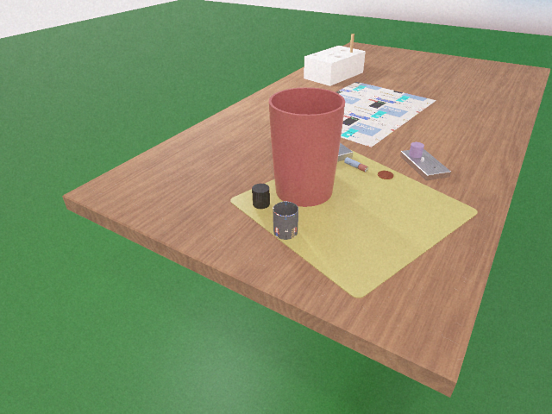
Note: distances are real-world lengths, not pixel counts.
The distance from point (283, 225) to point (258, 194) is 7.8 cm.
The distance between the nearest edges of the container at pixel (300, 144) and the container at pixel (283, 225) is 4.3 cm.
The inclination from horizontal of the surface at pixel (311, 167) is 87 deg.
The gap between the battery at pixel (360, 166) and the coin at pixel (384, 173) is 1.6 cm.
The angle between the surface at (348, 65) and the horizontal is 90 deg.
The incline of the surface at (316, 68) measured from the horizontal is 90 deg.
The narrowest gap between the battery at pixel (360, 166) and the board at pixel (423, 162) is 7.7 cm.
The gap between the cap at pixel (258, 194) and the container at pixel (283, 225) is 4.5 cm.
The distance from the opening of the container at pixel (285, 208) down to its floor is 3.6 cm.
